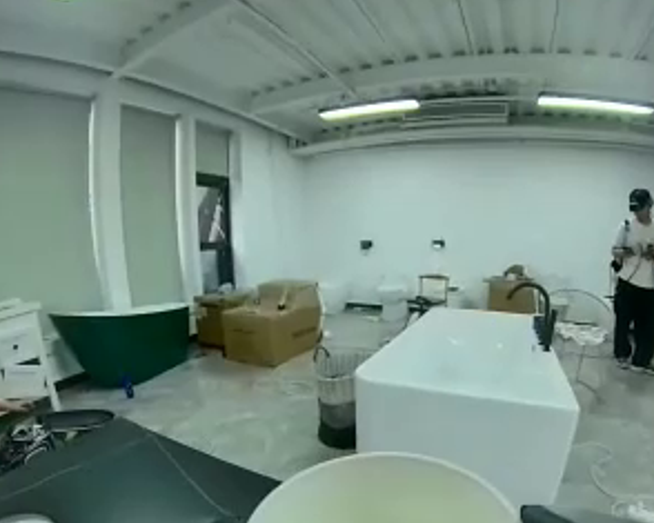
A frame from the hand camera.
The picture puts pixel (577, 372) at a depth of 2.29 m.
Pixel (632, 450) is at a depth of 1.16 m.
How much farther pixel (492, 85) is than pixel (599, 105) from the camera: 0.85 m.
Between pixel (165, 201) and pixel (254, 306), the lens is nearest to pixel (254, 306).
